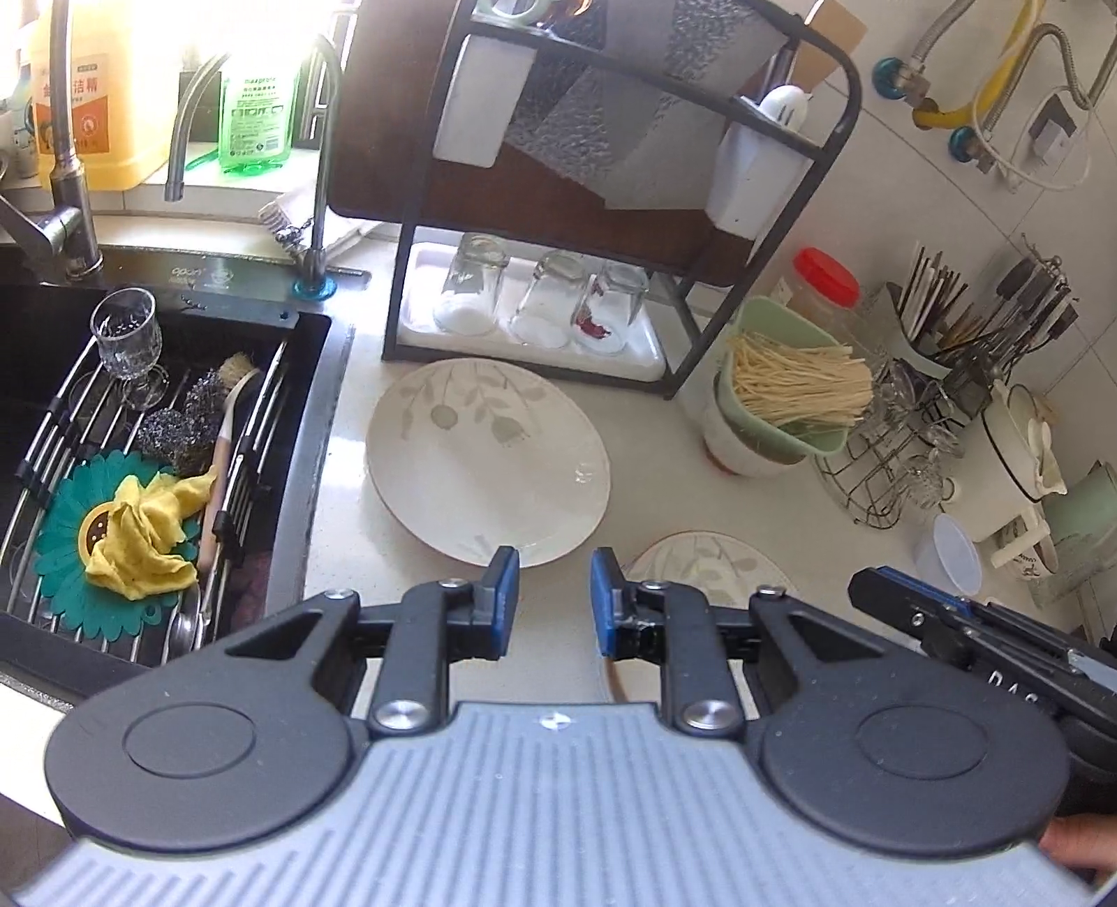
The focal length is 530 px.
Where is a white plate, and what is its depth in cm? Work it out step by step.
Location: (482, 458)
Edges: (372, 418), (604, 509)
Span in pixels = √((604 - 372)² + (509 - 418)²) = 249 px
Physical span ≈ 18.7 cm
Depth = focal length × physical span / span in pixels = 530 × 18.7 / 249 = 39.8 cm
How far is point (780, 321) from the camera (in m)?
0.474
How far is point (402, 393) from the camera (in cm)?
39.9
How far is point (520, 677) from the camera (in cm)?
32.5
